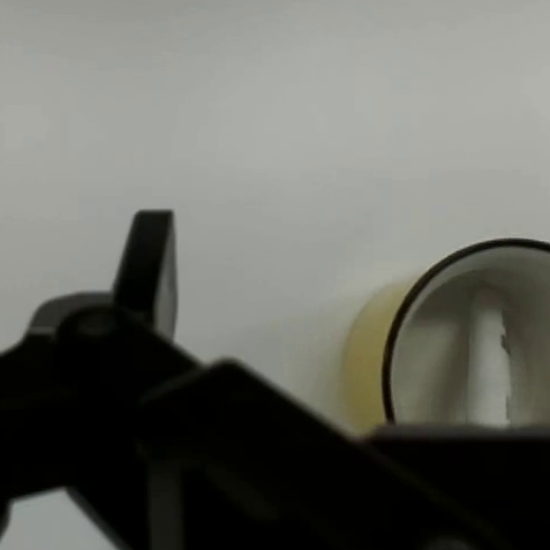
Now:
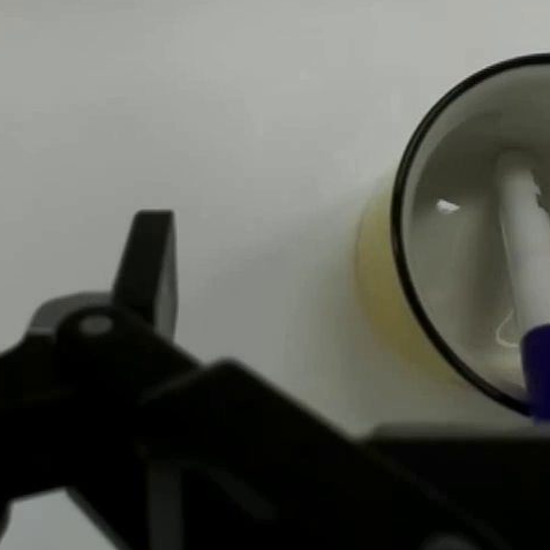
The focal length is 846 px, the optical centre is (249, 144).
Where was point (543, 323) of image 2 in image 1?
hidden
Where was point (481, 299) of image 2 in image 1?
[440, 412]
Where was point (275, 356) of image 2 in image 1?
hidden
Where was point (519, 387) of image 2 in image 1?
hidden
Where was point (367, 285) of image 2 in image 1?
[350, 379]
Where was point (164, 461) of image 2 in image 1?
on the gripper
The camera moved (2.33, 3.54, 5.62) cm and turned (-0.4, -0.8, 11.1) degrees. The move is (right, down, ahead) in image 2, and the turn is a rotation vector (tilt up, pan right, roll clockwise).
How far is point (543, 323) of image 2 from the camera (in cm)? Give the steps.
Match in image 1: hidden, so can't triangulate
Depth ≈ 21.4 cm
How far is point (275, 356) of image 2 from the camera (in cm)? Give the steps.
Match in image 1: hidden, so can't triangulate
Depth ≈ 29.0 cm
